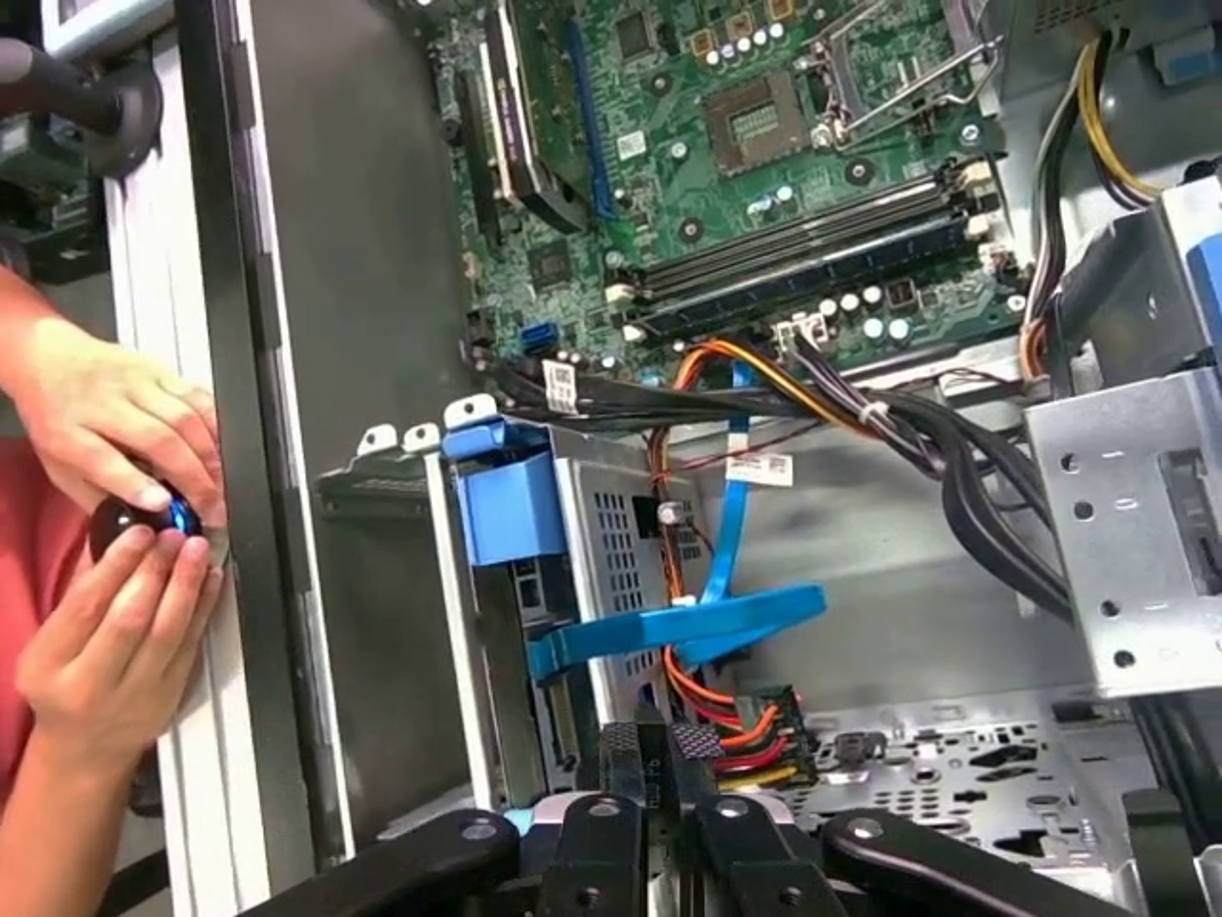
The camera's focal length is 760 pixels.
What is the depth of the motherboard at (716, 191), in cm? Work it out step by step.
Physical span ≈ 25.8 cm
Edges: (457, 191), (997, 191)
Span in the image = 997 − 457 = 540 px
Distance = focal length × physical span ÷ span in the image = 760 × 25.8 ÷ 540 = 36.3 cm
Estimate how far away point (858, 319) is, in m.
0.314
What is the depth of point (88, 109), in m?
0.514
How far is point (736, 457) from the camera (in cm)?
28.4
